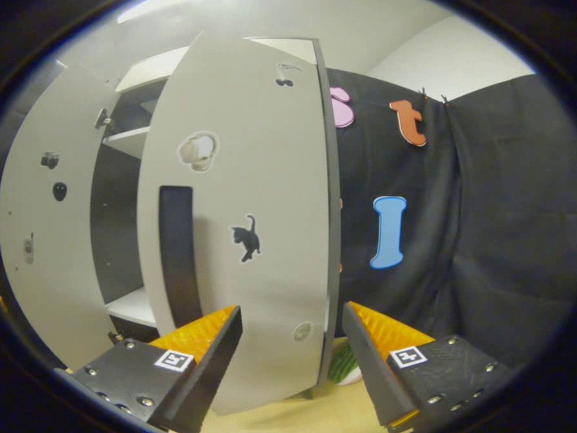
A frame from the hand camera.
1. Report the depth value at the spot at pixel (376, 234). Give it in cm. Return JSON.
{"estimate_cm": 71.6}
2. Which one is closer to the lens, the spot at pixel (140, 192) or the spot at pixel (349, 76), in this image? Return JSON.
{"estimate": "spot at pixel (140, 192)"}
3. Depth difference? the spot at pixel (123, 202) vs. the spot at pixel (294, 66). Give it in cm. Return JSON.
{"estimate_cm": 12.7}
4. How much distance separates the camera from the spot at pixel (345, 99) (cm)? Return JSON.
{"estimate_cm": 69.5}
5. Not the pixel distance, the real one: how far is the spot at pixel (349, 76) from the spot at pixel (140, 192) (cm)? Return JSON.
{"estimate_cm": 97.8}
